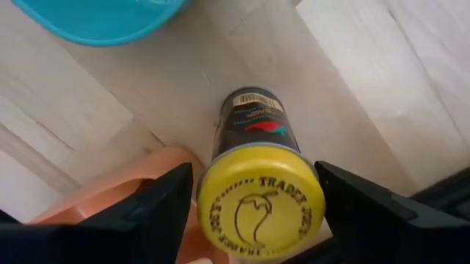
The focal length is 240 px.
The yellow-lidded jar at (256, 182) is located 1.1 inches from the end effector's fingertips.
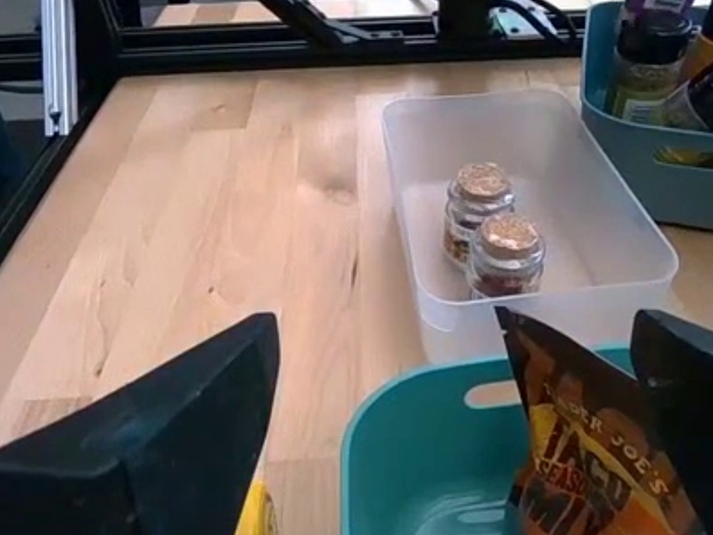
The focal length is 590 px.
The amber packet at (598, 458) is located 3.9 inches from the end effector's fingertips.
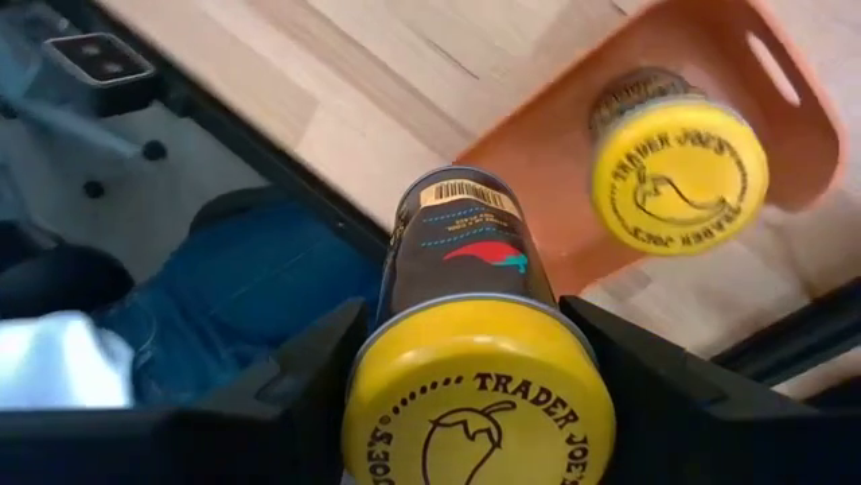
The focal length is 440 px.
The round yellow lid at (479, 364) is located 1.7 inches from the end effector's fingertips.
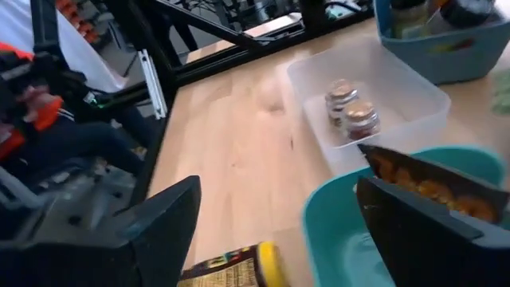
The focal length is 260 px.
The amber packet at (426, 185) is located 3.8 inches from the end effector's fingertips.
